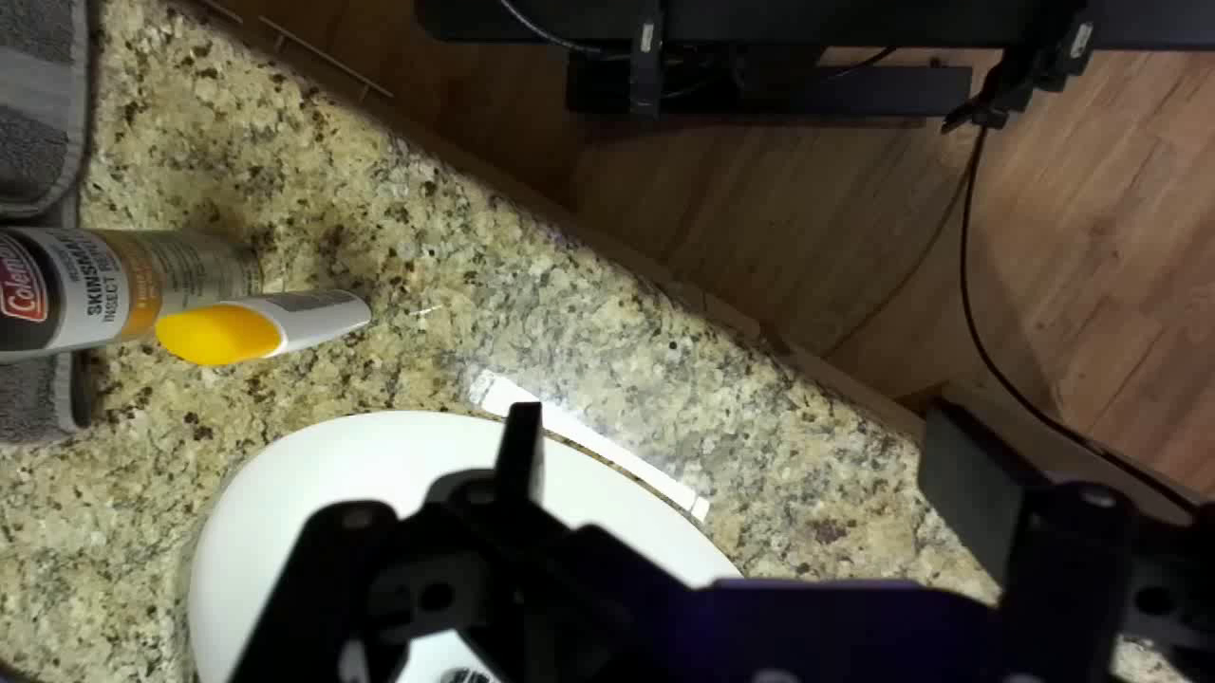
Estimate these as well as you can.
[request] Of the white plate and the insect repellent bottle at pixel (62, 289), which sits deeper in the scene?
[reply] The white plate
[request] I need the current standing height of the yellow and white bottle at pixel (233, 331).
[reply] 4.4 in
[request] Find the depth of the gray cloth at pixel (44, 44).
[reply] 14.7 in
